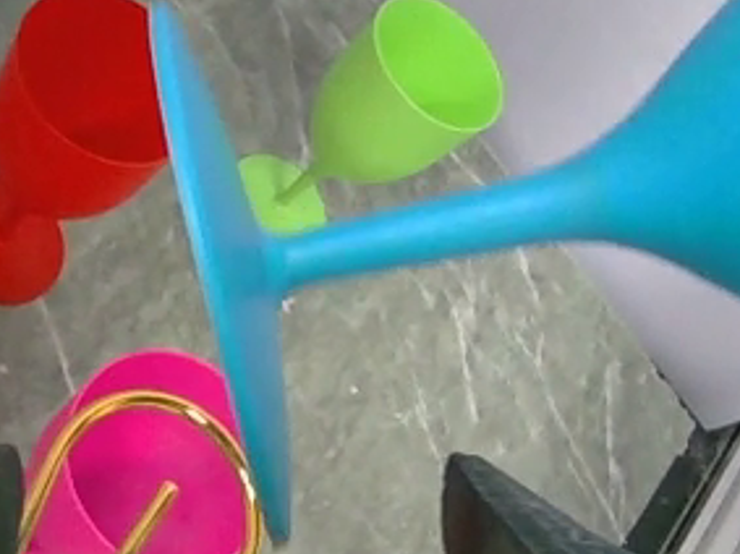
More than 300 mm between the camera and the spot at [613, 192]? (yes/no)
No.
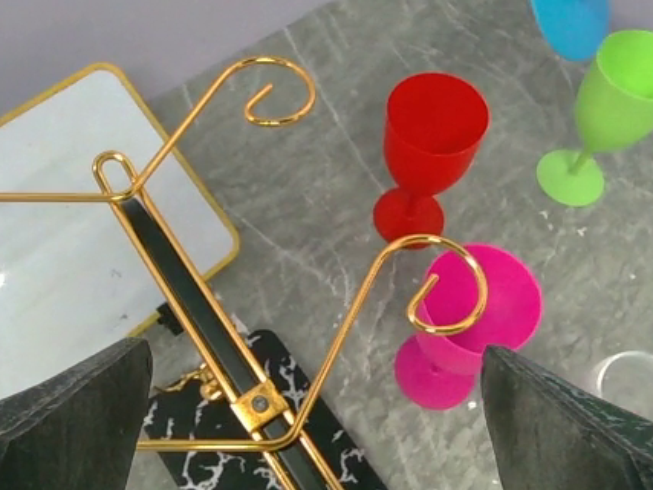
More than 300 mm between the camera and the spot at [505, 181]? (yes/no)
Yes.
